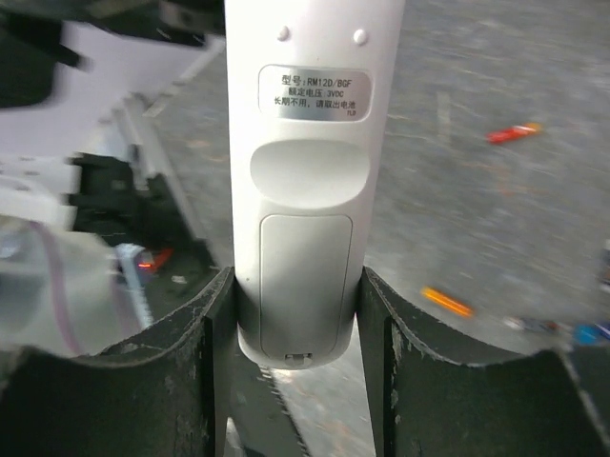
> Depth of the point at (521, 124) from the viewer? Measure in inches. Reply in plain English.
The depth of the point at (521, 124) is 14.3 inches.
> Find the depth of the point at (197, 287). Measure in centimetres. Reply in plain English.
The camera is separated from the point at (197, 287) by 46.3 centimetres.
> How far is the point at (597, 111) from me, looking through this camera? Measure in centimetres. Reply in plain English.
From where the picture was taken, the point at (597, 111) is about 33.9 centimetres away.
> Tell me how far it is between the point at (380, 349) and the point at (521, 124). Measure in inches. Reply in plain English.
The 3D distance between the point at (380, 349) and the point at (521, 124) comes to 14.1 inches.
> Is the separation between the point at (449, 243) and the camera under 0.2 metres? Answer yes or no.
No.
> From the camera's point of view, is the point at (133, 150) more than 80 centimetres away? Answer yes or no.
No.
